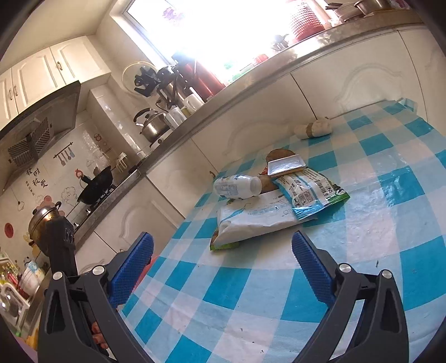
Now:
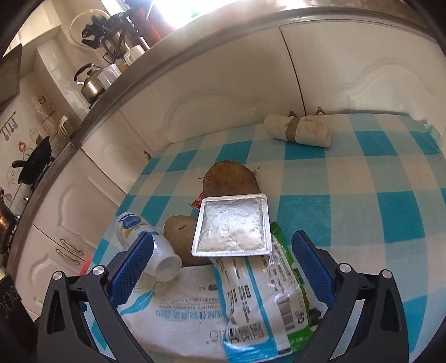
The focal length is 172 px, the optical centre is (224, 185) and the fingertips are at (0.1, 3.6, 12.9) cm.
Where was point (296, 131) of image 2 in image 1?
[312, 129]
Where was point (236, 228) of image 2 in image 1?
[288, 165]
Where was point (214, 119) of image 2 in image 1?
[262, 139]
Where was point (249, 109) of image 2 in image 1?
[284, 128]
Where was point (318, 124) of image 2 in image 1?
[322, 122]
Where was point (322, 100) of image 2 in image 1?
[326, 111]
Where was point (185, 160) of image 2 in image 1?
[248, 165]
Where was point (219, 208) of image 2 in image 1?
[277, 163]
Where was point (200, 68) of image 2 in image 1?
[248, 106]
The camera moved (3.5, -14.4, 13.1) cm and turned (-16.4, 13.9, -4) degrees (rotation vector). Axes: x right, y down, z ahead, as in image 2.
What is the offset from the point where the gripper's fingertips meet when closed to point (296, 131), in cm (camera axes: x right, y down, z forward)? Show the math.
Same point in image 1: (312, 129)
Lens distortion: too large to triangulate
Depth by eye ≈ 20.8 cm
Right of the camera ≈ 9.7 cm
Down from the camera ≈ -7.1 cm
From the fingertips = (right, down, depth) − fingertips = (9.7, -7.1, 20.8) − (0.1, 3.6, 12.9) = (9.6, -10.7, 7.9) cm
Is that point where the fingertips would close? no
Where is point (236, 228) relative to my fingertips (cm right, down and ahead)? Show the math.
Same point in image 1: (288, 165)
Lens distortion: small
Without the rotation = (288, 165) rotated by (16.4, -13.9, 4) degrees = (249, 118)
Shift in y = 118 − 228 = -110 px
Pixels from centre = 118 − 185 = -67 px
Depth = (focal length × move down − pixels from centre × move ahead) / shift = (172 × (-14.4) − (-67) × 13.1) / (-110) = (-2476.8 − (-877.7)) / (-110) = -1599.1 / (-110) = 14.5 cm
Right of the camera ≈ 1.1 cm
Down from the camera ≈ 3.8 cm
From the fingertips = (right, down, depth) − fingertips = (1.1, 3.8, 14.5) − (0.1, 3.6, 12.9) = (1.0, 0.2, 1.6) cm
Is that point where the fingertips would close? maybe
